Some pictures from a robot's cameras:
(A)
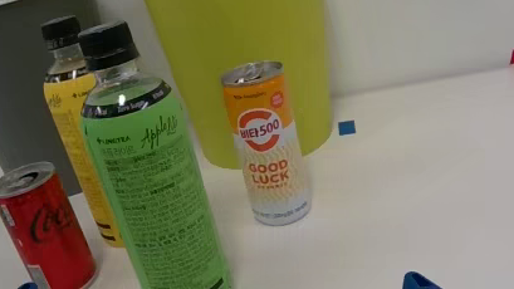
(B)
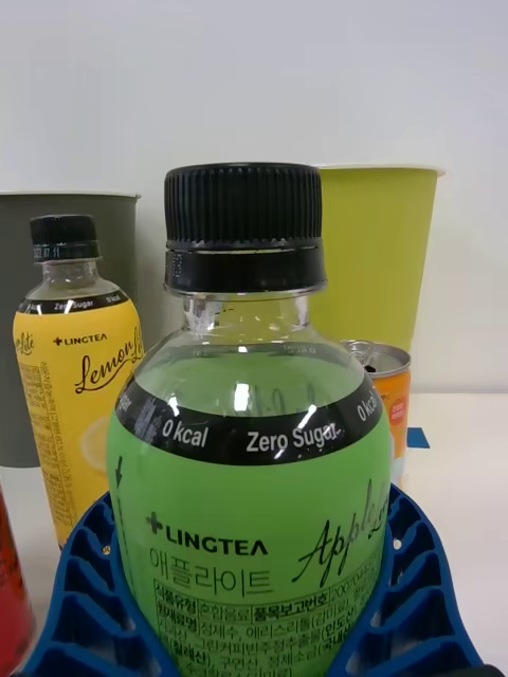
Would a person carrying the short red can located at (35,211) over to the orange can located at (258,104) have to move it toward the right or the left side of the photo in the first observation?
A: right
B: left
A
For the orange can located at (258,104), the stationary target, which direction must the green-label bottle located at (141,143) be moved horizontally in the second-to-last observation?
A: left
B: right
B
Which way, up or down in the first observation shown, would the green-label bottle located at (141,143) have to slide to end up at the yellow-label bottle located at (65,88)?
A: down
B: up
B
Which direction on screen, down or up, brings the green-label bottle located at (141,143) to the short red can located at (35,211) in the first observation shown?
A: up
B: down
B
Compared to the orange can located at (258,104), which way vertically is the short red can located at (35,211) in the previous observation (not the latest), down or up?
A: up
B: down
B
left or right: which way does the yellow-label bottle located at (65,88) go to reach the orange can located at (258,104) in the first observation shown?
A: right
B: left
A
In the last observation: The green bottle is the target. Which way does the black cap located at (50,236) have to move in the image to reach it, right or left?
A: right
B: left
A
